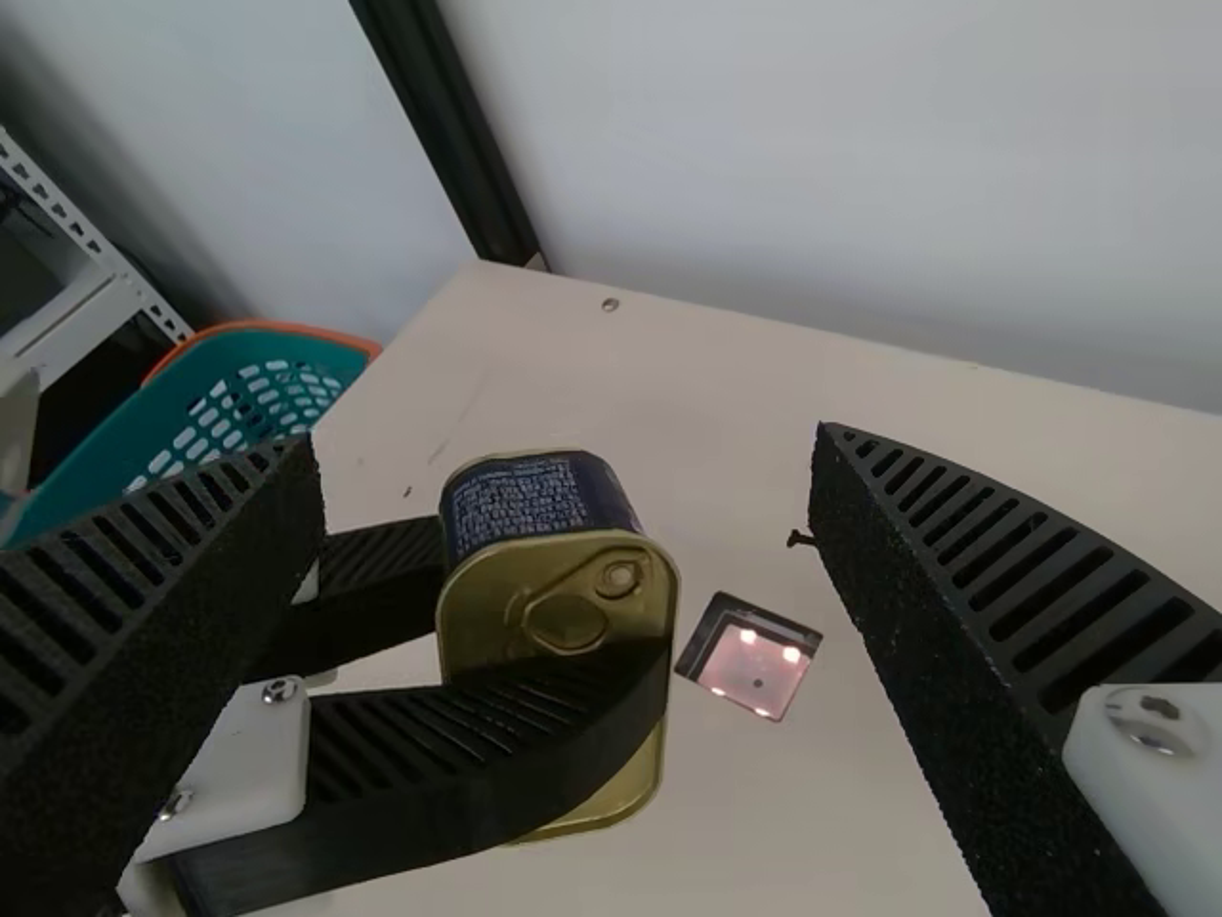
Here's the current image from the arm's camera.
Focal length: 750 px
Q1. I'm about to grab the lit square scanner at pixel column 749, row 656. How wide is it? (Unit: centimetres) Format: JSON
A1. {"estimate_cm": 6.1}

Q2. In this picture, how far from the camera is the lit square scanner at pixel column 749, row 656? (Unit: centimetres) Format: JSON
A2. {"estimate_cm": 38.6}

